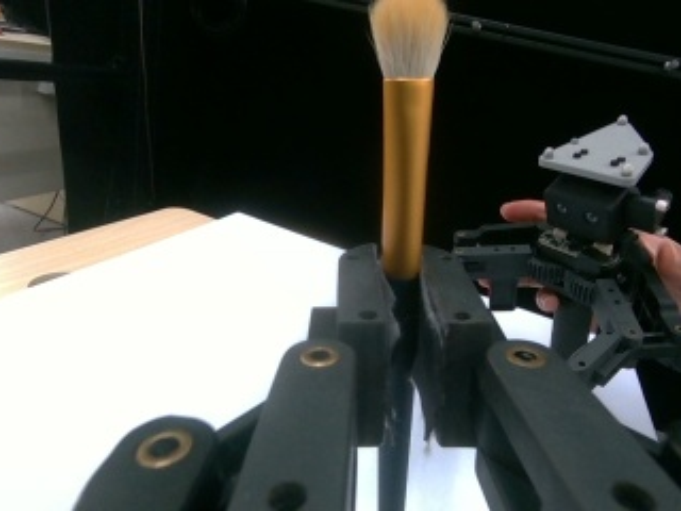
Is point (x=118, y=348) more distant from the camera than 610 mm? (Y/N)
N.
Next: the brush at pixel (x=407, y=137) or point (x=32, y=33), which is closer to the camera?
The brush at pixel (x=407, y=137).
Does the camera see point (x=594, y=382) from a shorter distance than point (x=237, y=380)? (Y/N)
Y.
Is point (x=90, y=226) farther from the camera than point (x=262, y=475), or is it the other way around?
Point (x=90, y=226).
